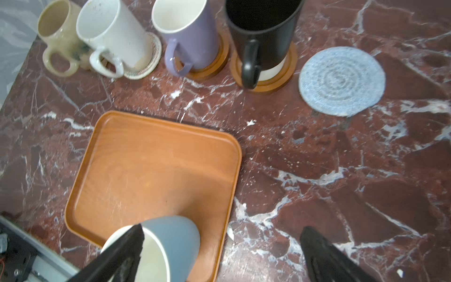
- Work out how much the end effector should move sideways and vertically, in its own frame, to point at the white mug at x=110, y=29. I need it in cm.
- 16.6 cm left, 12.2 cm up
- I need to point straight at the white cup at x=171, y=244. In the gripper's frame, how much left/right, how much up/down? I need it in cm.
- 4.6 cm left, 6.9 cm down
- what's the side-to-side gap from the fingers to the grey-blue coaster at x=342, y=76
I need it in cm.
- 18.4 cm right
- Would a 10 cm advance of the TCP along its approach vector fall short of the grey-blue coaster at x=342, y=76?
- yes
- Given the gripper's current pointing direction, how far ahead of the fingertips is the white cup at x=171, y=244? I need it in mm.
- 38 mm
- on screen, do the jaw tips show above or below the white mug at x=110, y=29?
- below
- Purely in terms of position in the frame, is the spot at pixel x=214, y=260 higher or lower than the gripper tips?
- lower
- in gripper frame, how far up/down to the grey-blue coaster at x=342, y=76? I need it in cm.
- 6.2 cm up
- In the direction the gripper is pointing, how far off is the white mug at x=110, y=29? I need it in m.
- 0.236 m
